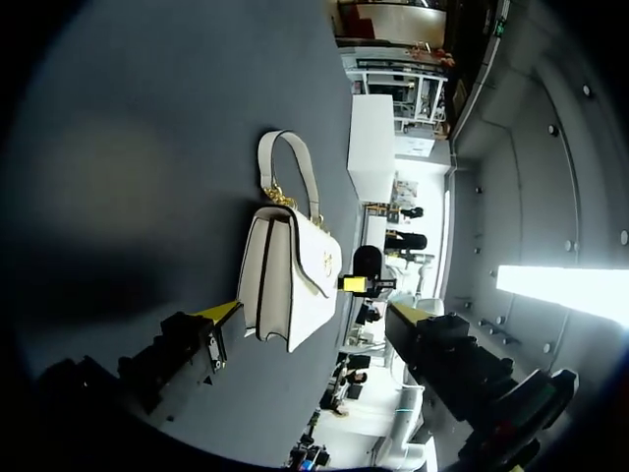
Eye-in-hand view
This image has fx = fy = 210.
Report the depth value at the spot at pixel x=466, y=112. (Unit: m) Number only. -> 3.044
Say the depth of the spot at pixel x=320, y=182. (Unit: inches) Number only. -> 15.7
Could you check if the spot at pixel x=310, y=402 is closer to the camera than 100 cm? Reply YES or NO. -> YES
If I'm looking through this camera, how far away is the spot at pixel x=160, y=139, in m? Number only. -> 0.093
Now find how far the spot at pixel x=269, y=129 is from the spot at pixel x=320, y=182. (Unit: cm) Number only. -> 20.1
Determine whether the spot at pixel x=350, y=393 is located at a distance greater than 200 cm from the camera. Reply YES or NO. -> YES
